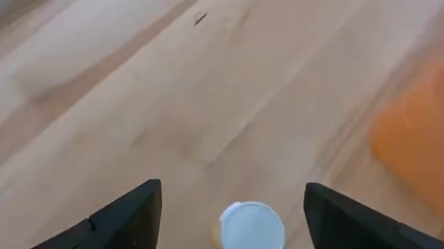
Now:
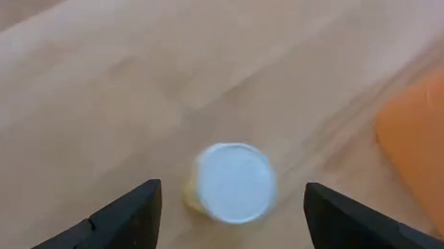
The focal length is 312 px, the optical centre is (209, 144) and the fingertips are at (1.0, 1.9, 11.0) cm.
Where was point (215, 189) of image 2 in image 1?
[235, 242]
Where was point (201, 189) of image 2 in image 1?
[225, 244]
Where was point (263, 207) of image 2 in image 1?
out of view
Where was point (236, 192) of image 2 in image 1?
[253, 243]
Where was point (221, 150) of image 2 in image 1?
[237, 209]
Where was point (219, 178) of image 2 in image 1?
[237, 232]
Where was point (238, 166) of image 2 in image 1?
[251, 220]
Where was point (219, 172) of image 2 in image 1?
[237, 228]
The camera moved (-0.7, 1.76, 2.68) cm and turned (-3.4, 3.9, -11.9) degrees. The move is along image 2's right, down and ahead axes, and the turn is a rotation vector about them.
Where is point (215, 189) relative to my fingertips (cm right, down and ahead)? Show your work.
Match in image 1: (235, 242)
Lens distortion: small
Without the rotation = (235, 242) rotated by (3.4, -3.9, 11.9) degrees = (195, 223)
Disparity in y = 223 − 189 = 34 px
Pixels from centre = 223 − 144 = 79 px
Depth = (focal length × move down − pixels from centre × move ahead) / disparity = (312 × 1.76 − 79 × 2.68) / 34 = (549.12 − 211.72) / 34 = 337.4 / 34 = 9.9 cm
Right of the camera = (x − centre x) × depth / focal length = (215 − 209) × 9.9 / 312 = 0.2 cm
Down from the camera = (y − centre y) × depth / focal length = (189 − 144) × 9.9 / 312 = 1.4 cm
Offset = (right, down, depth) − fingertips = (0.2, 1.4, 9.9) − (1.0, 1.9, 11.0) = (-0.8, -0.5, -1.1) cm
Is that point where the fingertips would close? yes
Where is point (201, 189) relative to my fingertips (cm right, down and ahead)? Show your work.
Match in image 1: (225, 244)
Lens distortion: small
Without the rotation = (225, 244) rotated by (3.4, -3.9, 11.9) degrees = (185, 223)
Disparity in y = 223 − 189 = 34 px
Pixels from centre = 223 − 144 = 79 px
Depth = (focal length × move down − pixels from centre × move ahead) / disparity = (312 × 1.76 − 79 × 2.68) / 34 = (549.12 − 211.72) / 34 = 337.4 / 34 = 9.9 cm
Right of the camera = (x − centre x) × depth / focal length = (201 − 209) × 9.9 / 312 = -0.3 cm
Down from the camera = (y − centre y) × depth / focal length = (189 − 144) × 9.9 / 312 = 1.4 cm
Offset = (right, down, depth) − fingertips = (-0.3, 1.4, 9.9) − (1.0, 1.9, 11.0) = (-1.3, -0.5, -1.1) cm
Is that point where the fingertips would close? yes
